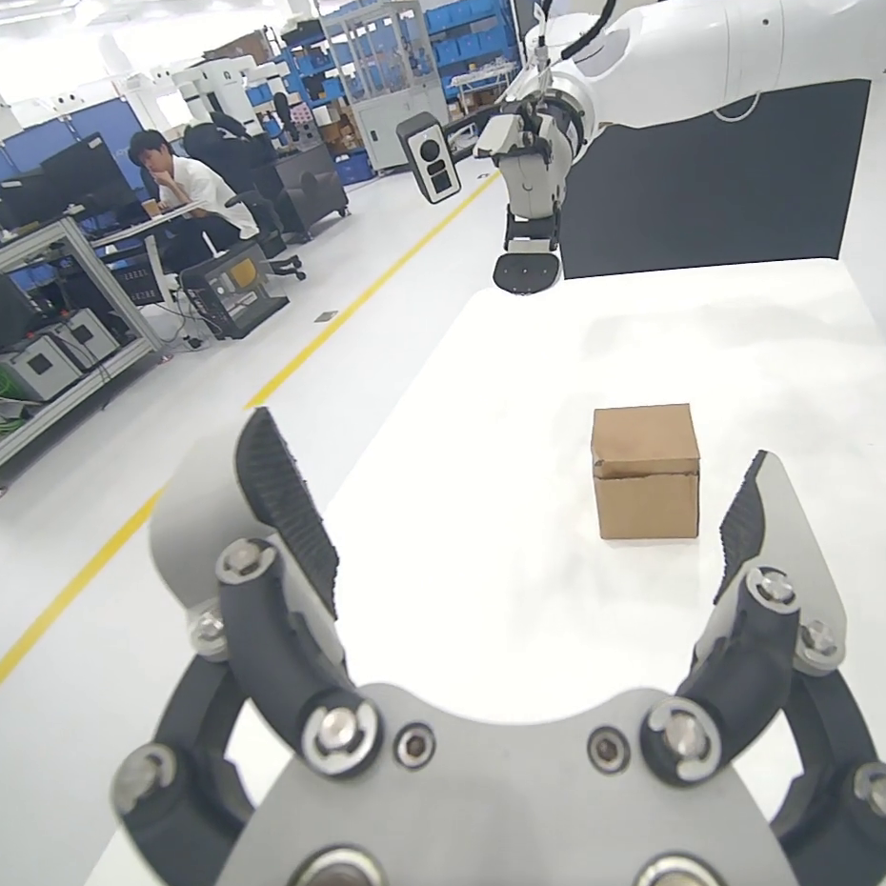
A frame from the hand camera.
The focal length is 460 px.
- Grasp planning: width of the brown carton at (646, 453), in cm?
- 7.7 cm.
